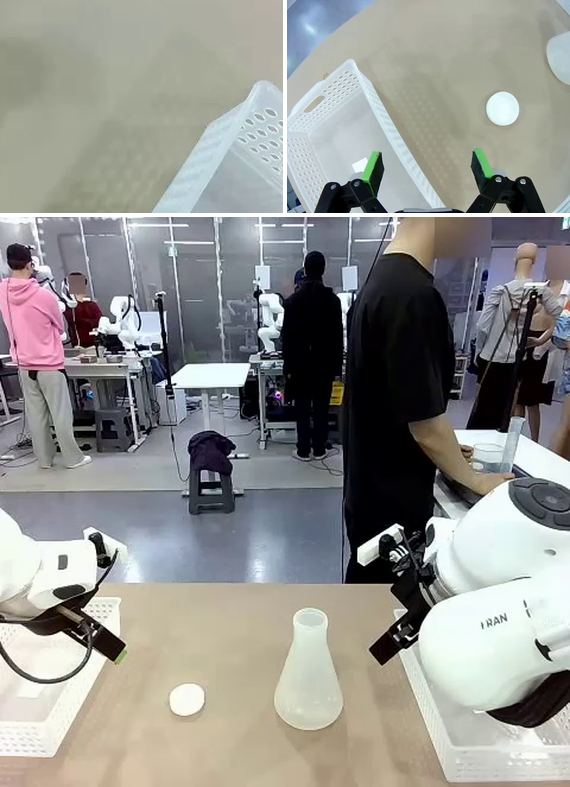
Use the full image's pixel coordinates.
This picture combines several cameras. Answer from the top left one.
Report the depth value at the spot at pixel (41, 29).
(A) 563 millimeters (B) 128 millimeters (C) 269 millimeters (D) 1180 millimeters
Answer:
C
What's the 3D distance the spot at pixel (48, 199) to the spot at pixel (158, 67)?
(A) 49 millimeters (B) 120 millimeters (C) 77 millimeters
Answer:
B
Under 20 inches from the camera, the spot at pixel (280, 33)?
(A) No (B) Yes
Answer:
B
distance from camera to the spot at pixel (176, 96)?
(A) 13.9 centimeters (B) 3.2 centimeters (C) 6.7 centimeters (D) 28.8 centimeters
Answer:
D
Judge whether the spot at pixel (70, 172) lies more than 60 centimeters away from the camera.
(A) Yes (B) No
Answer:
B
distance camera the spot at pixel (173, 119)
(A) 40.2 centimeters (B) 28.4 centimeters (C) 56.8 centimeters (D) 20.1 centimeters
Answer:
B
